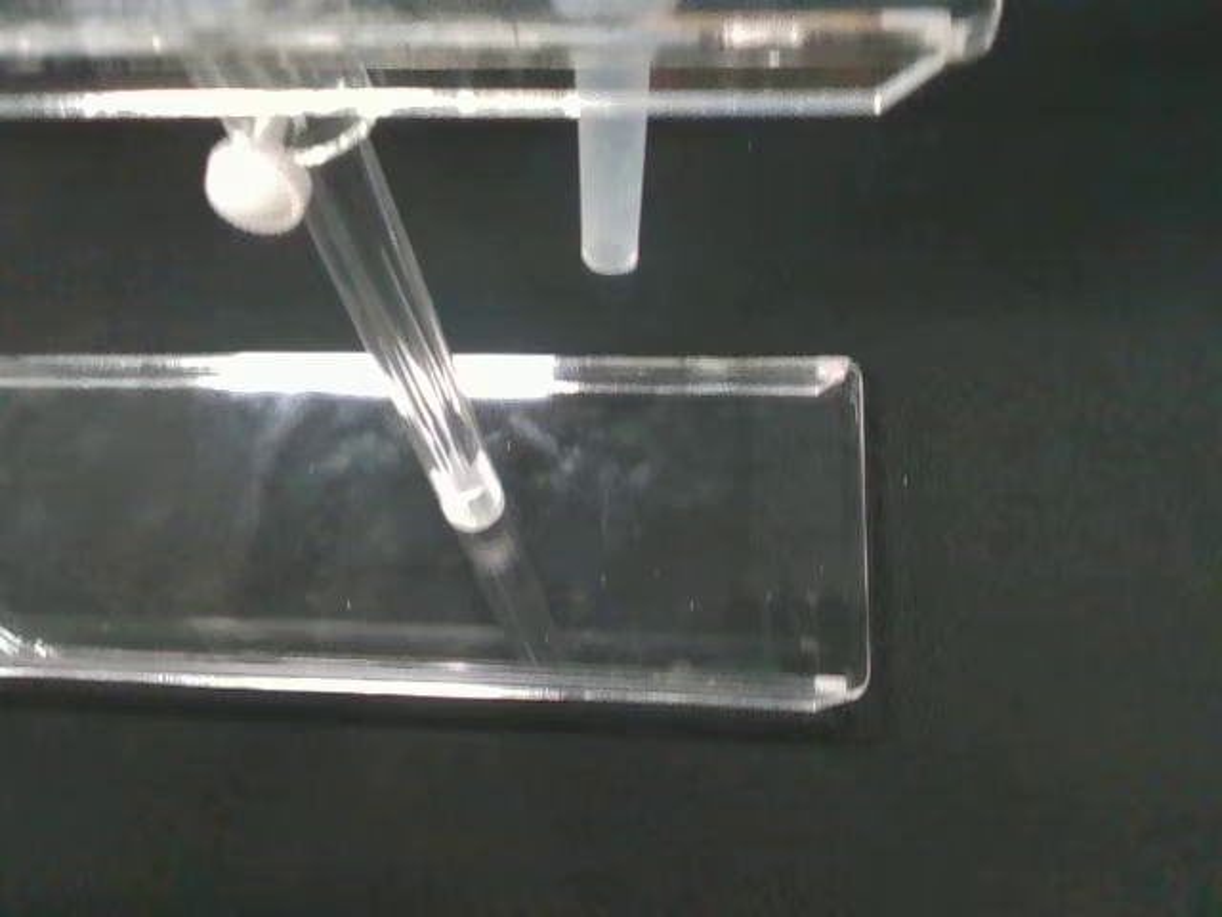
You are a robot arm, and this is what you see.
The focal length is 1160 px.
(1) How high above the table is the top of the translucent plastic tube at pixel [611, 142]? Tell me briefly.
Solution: Its top is 6.9 inches up.
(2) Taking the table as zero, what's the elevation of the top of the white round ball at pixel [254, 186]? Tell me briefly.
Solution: It reaches 6.0 inches.
